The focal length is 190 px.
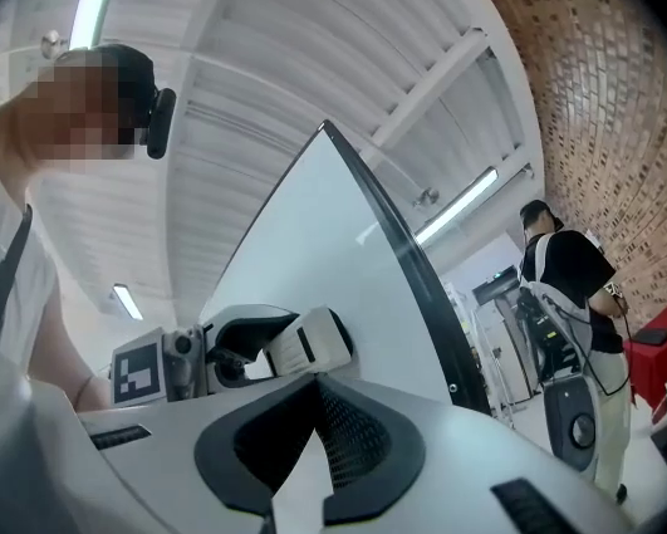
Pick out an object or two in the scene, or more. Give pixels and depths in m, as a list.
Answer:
- eraser (308, 341): 0.154 m

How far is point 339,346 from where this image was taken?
0.152 m

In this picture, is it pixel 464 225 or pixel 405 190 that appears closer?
pixel 405 190

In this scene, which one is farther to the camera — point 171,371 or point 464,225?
point 464,225

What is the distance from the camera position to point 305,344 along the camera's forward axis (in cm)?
15.5

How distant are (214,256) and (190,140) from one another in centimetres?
162.0

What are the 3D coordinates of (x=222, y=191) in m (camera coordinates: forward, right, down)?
(1.670, -1.107, -0.777)

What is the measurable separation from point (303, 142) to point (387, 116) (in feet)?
2.691

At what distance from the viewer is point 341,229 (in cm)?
25.1

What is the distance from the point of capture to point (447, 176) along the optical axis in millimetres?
2123

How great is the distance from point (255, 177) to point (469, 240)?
331.1 centimetres

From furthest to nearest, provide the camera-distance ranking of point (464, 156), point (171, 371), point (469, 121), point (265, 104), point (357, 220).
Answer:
1. point (464, 156)
2. point (469, 121)
3. point (265, 104)
4. point (357, 220)
5. point (171, 371)

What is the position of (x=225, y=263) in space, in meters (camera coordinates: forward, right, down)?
(2.564, -1.606, -0.064)

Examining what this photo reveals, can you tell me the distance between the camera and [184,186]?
148.2 cm

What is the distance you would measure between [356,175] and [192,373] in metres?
0.310

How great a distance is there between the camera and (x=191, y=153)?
4.174 ft

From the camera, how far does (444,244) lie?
3.197 metres

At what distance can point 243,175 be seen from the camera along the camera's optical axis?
5.238 ft
